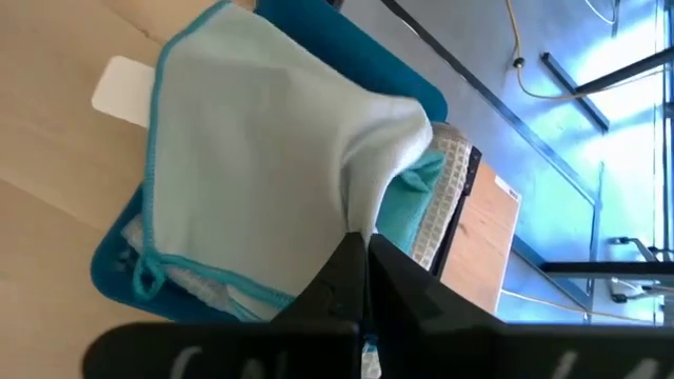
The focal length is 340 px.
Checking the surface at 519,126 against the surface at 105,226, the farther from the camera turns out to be the surface at 519,126.
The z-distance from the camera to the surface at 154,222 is 18.6 cm.
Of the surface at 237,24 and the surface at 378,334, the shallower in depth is the surface at 378,334.
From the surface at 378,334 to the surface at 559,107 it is 263.4 cm.
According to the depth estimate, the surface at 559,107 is 221.2 cm from the camera.
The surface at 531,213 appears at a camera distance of 183.2 cm.
